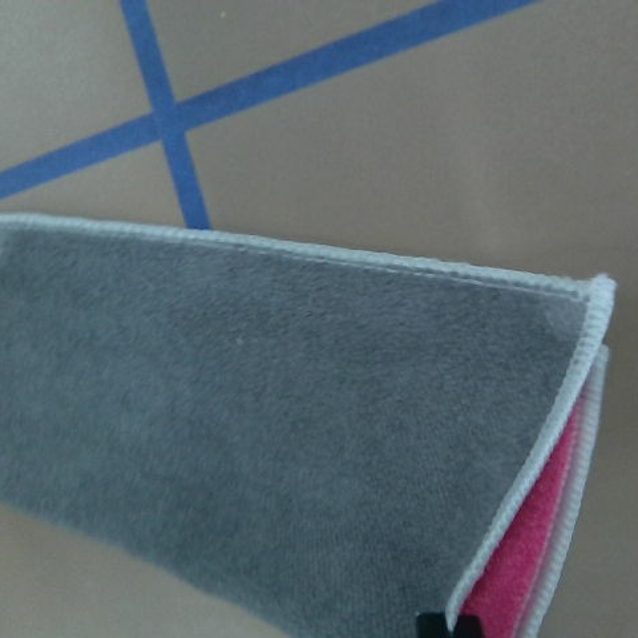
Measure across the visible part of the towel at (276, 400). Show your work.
Real size ≈ 13.7 cm
Edge pixels: (253, 612), (294, 243)
Size in pixels = √((294 − 253)² + (612 − 243)²) = 371 px
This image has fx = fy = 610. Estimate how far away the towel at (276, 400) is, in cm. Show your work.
Depth = focal length × real size / size in pixels = 610 × 13.7 / 371 = 22.5 cm
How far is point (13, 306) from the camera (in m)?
0.248
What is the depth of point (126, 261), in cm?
22.9
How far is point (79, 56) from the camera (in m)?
0.220
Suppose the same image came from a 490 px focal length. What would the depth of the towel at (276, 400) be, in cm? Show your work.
Depth = focal length × real size / size in pixels = 490 × 13.7 / 371 = 18.1 cm
